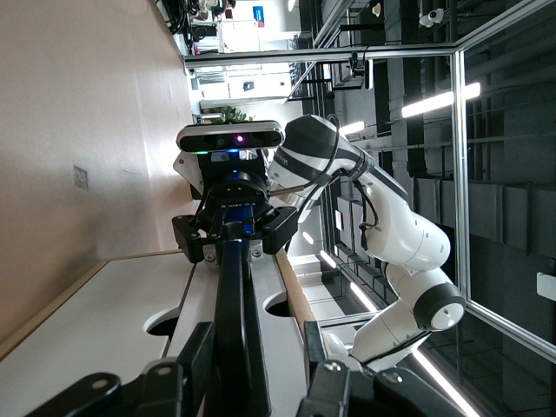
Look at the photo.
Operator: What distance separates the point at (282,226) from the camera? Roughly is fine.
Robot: 31cm
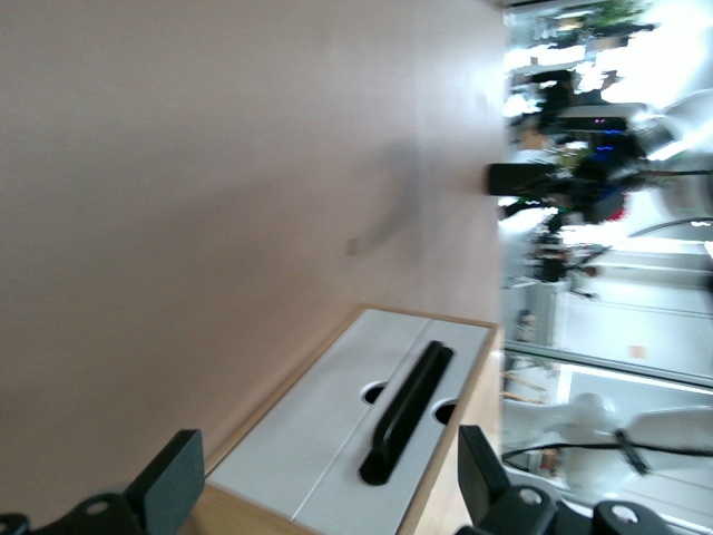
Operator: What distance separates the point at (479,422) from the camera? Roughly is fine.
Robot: 48cm
